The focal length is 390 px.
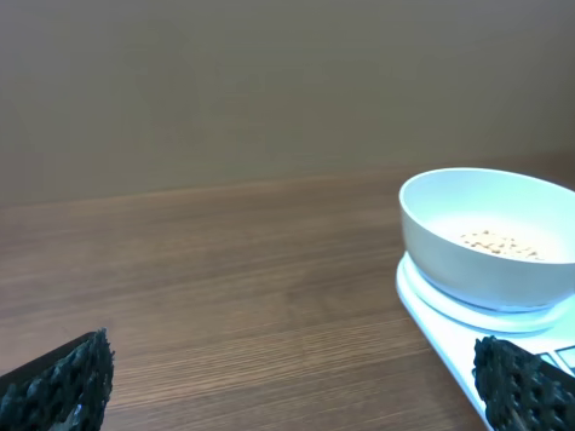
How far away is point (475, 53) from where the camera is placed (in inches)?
23.95

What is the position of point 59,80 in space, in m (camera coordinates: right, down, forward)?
(-0.290, -0.173, 0.511)

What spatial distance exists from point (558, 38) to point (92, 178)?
0.769m

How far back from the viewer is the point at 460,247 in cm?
27.1

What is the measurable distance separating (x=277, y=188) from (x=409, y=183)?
282 mm

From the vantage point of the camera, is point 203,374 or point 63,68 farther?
point 63,68

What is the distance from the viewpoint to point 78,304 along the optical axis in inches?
14.96

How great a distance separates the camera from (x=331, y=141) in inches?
24.74

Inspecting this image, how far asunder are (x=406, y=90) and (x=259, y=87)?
0.233 metres

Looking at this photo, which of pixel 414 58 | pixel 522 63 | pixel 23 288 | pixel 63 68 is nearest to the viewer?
pixel 23 288

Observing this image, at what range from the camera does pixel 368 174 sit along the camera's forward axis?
64.7 centimetres

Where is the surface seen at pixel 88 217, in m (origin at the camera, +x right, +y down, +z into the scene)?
(-0.266, 0.002, 0.537)

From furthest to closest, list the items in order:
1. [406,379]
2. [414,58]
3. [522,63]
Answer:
[522,63] → [414,58] → [406,379]

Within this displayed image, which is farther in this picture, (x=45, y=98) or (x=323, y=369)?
(x=45, y=98)

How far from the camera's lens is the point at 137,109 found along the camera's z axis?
0.547 meters

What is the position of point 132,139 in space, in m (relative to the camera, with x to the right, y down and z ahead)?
(-0.218, -0.107, 0.565)

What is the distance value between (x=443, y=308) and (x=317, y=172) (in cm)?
37.5

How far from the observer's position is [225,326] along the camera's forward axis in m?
0.349

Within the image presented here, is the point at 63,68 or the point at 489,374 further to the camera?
the point at 63,68

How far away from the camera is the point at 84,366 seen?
0.281 feet

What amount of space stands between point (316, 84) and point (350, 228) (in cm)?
23.0

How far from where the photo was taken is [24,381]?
7.0 centimetres

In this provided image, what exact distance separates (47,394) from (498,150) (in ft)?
2.561
